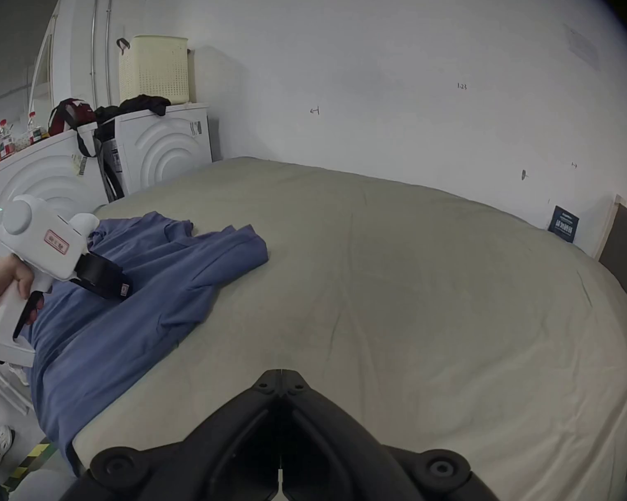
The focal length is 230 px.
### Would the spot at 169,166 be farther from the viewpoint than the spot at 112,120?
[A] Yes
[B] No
A

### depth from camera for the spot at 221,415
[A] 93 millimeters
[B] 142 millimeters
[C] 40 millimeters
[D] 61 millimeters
D

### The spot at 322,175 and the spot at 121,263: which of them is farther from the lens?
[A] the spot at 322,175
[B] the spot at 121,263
A

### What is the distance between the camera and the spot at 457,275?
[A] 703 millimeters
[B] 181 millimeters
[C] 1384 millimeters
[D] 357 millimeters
D

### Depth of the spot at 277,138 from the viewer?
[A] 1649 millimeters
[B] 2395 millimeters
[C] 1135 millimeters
C

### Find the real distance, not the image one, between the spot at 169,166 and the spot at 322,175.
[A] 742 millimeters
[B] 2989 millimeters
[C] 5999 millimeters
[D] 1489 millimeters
A

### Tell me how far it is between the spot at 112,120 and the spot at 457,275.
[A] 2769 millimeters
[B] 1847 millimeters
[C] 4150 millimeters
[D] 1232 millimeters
D

